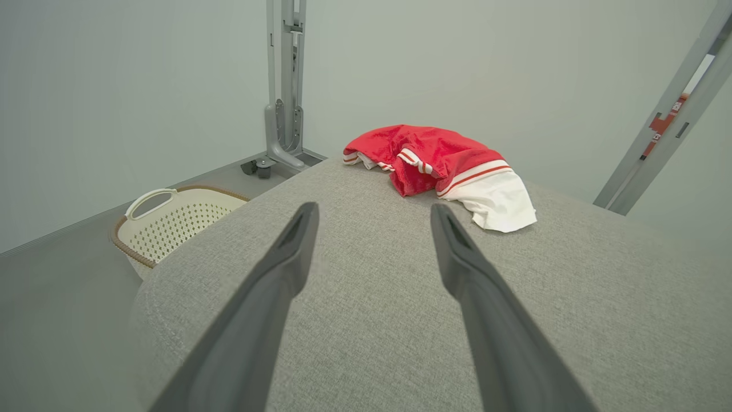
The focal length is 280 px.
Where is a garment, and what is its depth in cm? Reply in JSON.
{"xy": [476, 165], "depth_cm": 36.6}
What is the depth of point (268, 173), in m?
1.033
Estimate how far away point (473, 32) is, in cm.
68.9
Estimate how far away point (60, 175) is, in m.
0.545
